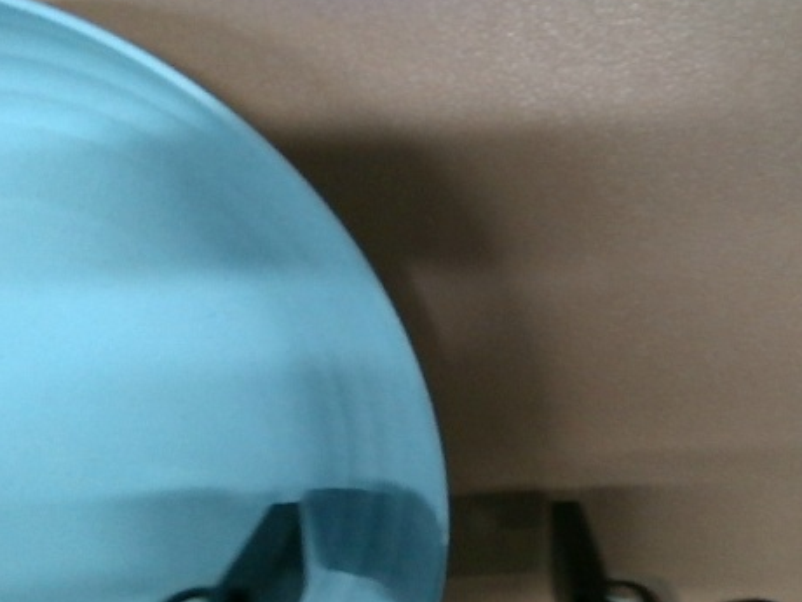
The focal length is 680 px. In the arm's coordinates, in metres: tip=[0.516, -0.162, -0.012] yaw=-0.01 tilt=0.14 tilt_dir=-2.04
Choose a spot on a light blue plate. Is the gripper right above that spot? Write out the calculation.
Light blue plate: pixel (159, 349)
Where the gripper would land: (427, 529)
Gap right in the image ≈ -0.058 m
Gap up in the image ≈ 0.047 m
Image right, in the arm's axes = (cos(yaw), sin(yaw)) = (cos(-0.01), sin(-0.01)) = (1.000, -0.010)
Image up, in the arm's axes = (-sin(yaw), cos(yaw)) = (0.010, 1.000)
Move = gap right × image right + gap up × image up = -0.058 × (1.000, -0.010) + 0.047 × (0.010, 1.000) = (-0.058, 0.048) m
Target = tip + move = (0.516, -0.162) + (-0.058, 0.048) = (0.458, -0.114) m
Distance to move = √((-0.058)² + 0.048²) = 0.075 m
Lined up (within 0.02 m)? 0.075 ≥ 0.02, so no
